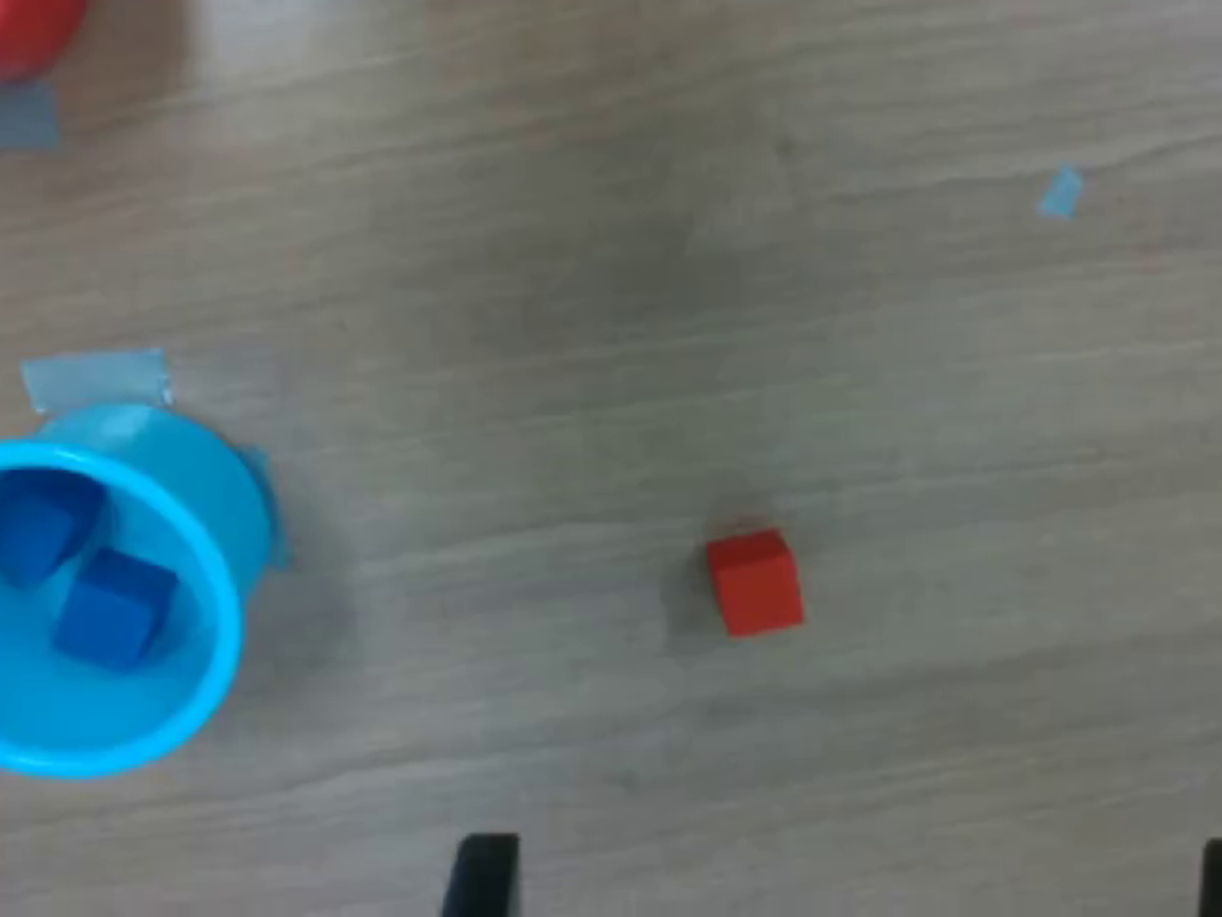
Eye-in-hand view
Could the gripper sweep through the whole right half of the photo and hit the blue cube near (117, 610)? No.
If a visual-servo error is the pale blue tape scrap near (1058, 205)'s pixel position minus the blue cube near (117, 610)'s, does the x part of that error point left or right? Right.
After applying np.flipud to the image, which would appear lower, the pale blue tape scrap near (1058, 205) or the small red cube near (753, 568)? The pale blue tape scrap.
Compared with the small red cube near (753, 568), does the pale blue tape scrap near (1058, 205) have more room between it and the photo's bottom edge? Yes.
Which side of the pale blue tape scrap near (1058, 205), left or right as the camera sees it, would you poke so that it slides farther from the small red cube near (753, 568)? Left.
